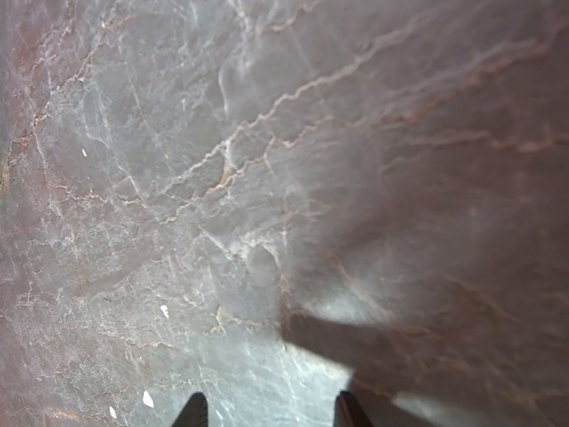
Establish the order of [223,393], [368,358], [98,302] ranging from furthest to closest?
[98,302], [223,393], [368,358]

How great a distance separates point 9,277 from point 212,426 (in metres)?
0.22

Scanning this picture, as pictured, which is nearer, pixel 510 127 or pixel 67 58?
pixel 510 127

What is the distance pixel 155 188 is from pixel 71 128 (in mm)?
64

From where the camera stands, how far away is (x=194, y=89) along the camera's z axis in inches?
4.13

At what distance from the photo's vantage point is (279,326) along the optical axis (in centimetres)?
10.4

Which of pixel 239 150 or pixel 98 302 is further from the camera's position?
pixel 98 302

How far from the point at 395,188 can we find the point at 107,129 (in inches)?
4.73

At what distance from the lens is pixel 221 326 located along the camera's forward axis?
0.12m

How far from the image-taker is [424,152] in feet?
0.24

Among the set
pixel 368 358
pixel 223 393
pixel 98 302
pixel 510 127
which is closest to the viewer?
pixel 510 127

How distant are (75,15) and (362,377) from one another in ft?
0.55

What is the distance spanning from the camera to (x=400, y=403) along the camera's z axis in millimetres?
87

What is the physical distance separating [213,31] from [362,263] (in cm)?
7.7

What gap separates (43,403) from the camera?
25.5 cm

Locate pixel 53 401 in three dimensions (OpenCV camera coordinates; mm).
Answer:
(-188, 143, 241)

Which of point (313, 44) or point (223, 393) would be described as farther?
point (223, 393)

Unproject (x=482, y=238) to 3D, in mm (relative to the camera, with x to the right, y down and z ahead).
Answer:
(42, 5, 71)

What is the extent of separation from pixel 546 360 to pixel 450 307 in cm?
1.9

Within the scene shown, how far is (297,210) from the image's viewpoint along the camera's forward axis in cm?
9.3

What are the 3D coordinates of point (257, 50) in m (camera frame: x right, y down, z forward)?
(-0.008, -0.042, 0.090)

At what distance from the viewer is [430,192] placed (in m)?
0.07

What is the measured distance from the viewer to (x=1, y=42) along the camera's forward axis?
17.0 cm
